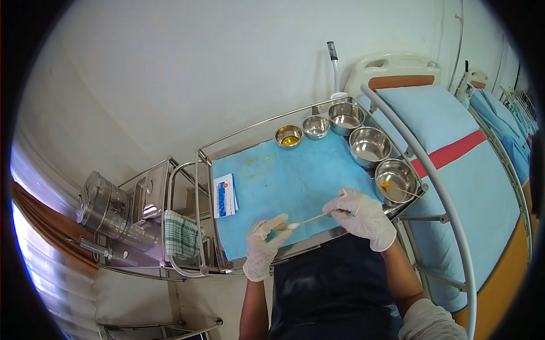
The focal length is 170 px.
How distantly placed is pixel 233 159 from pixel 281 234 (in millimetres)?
314

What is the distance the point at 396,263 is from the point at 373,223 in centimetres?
10.8

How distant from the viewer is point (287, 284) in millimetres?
487

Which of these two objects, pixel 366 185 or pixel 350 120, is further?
pixel 350 120

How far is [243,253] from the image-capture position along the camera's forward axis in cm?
39.1

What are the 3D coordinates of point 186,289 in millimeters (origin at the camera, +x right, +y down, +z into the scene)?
(-798, 1027, 1106)

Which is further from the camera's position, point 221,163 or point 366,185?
point 221,163

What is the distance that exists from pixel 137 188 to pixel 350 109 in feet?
3.012

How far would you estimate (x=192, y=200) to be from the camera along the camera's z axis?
1429 millimetres

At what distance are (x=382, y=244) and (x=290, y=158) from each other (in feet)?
1.126

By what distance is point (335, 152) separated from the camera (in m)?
0.483

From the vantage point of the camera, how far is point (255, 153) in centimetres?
54.5

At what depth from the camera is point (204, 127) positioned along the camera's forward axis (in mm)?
1360

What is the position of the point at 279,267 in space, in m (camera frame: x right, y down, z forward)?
(0.005, 0.356, 0.582)

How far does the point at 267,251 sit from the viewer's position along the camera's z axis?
0.329m

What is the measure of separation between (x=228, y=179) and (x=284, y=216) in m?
0.225

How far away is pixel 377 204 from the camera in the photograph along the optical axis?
28.6 centimetres

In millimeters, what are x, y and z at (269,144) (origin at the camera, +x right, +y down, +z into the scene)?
(-26, -89, 549)

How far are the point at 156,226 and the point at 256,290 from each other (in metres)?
0.648

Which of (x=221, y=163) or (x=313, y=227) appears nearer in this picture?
(x=313, y=227)

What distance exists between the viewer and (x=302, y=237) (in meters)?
0.382
